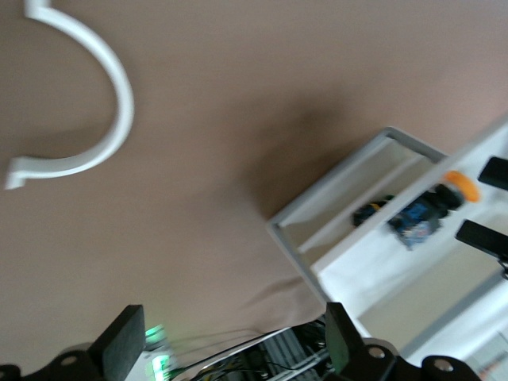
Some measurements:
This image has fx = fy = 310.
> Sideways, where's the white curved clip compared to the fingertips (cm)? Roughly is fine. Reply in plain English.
23 centimetres to the left, more or less.
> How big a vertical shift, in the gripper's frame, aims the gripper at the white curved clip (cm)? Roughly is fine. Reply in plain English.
About 8 centimetres up.
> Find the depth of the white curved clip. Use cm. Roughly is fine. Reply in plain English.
31 centimetres.
